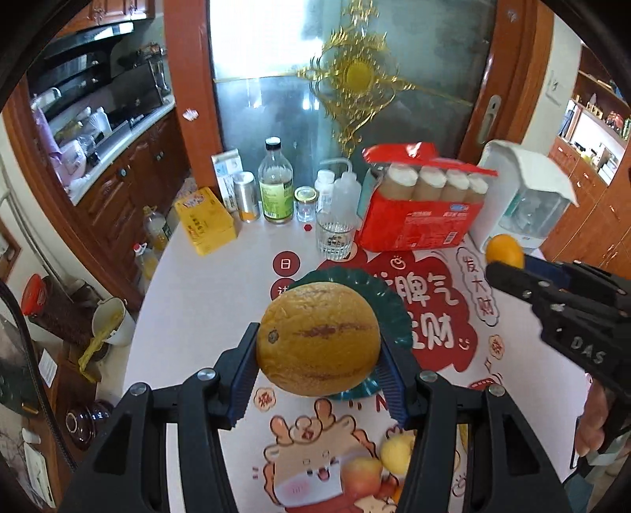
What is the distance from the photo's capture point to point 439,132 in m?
0.472

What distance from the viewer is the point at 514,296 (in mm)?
111

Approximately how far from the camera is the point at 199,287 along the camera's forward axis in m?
0.447

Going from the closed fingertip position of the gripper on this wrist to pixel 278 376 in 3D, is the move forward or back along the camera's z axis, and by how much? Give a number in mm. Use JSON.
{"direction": "back", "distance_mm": 45}

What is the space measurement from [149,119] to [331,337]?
184.5cm

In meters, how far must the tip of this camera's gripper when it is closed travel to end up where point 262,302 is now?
0.322

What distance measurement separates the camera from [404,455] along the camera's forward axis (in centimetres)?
23.8

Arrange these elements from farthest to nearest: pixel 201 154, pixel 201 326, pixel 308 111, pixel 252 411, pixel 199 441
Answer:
1. pixel 201 154
2. pixel 308 111
3. pixel 201 326
4. pixel 252 411
5. pixel 199 441

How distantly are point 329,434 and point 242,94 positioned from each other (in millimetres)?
654

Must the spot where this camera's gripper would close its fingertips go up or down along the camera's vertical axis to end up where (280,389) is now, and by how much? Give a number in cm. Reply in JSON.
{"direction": "down", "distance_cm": 15.7}

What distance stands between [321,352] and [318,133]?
531 mm

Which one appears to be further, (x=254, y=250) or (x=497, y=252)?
(x=254, y=250)

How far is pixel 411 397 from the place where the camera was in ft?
0.215

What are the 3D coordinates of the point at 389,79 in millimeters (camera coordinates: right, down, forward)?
(157, -393, 376)

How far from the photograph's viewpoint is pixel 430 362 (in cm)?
37.6

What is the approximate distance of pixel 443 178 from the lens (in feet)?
1.269

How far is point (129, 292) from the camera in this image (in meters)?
1.060

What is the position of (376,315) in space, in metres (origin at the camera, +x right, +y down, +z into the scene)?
(0.113, 0.086, 0.423)

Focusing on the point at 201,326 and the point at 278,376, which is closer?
the point at 278,376

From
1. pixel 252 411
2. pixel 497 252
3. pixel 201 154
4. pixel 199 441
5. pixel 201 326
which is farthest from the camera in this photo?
pixel 201 154

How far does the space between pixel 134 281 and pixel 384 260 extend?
136.0 centimetres

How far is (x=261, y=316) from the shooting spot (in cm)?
42.0

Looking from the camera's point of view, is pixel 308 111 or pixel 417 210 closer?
pixel 417 210

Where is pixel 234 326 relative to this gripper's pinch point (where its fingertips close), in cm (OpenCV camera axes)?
(-14.1, 6.9, 27.5)

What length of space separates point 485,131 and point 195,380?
0.714m

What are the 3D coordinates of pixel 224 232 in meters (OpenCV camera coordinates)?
(-0.191, -0.076, 0.492)

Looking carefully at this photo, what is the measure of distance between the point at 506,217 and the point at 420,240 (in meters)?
0.271
